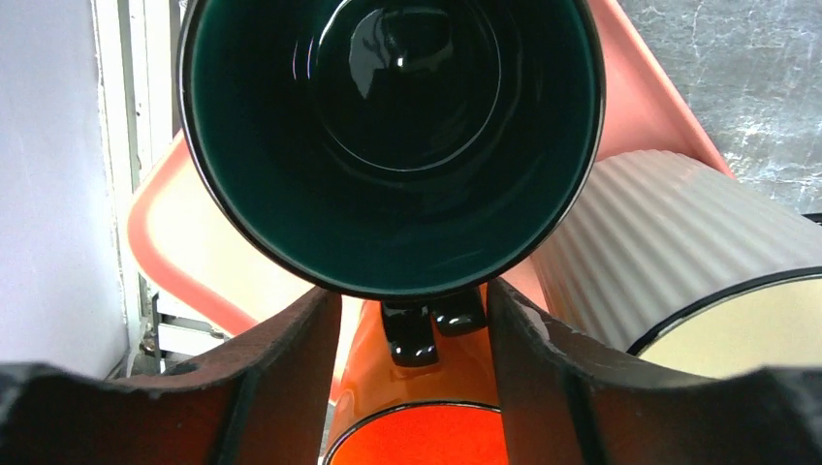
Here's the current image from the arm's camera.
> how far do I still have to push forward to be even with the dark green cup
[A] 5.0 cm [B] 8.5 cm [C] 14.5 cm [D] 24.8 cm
A
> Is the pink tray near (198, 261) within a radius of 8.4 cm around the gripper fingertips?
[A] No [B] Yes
A
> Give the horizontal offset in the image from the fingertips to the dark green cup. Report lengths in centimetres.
left 0.7 cm
